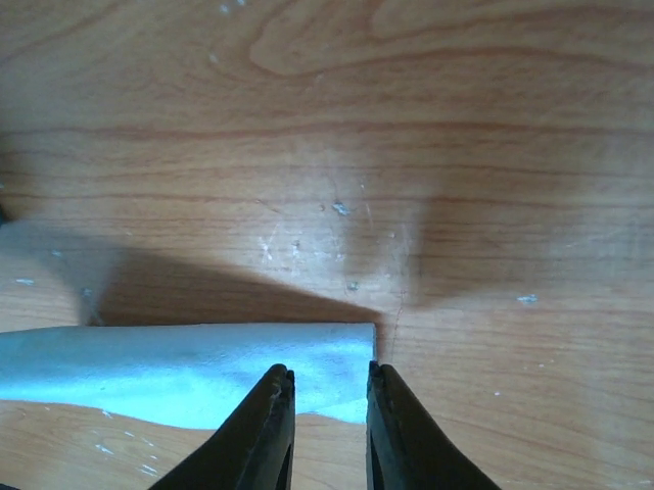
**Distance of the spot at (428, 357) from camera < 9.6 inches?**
Yes.

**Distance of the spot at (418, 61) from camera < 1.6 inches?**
No.

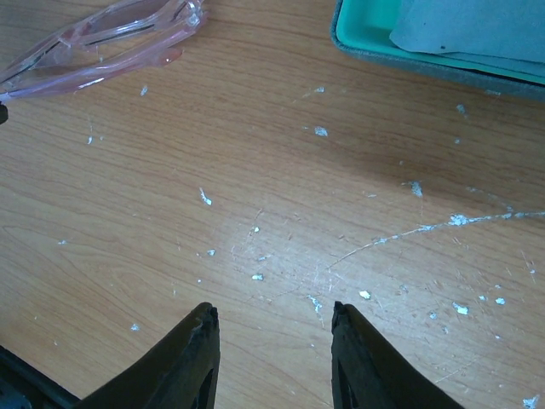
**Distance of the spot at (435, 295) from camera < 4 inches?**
No.

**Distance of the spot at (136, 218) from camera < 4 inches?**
No.

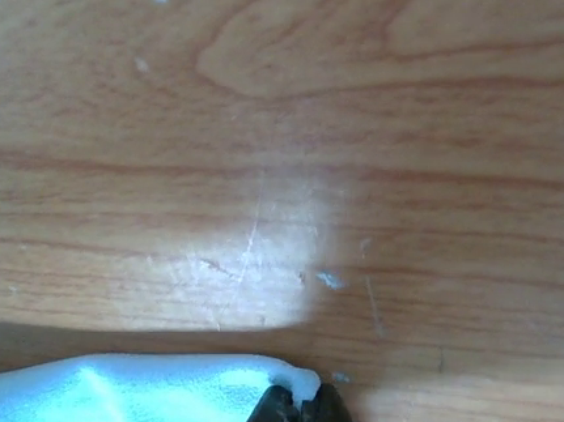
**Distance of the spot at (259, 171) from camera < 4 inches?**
Yes.

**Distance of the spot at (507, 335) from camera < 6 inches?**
Yes.

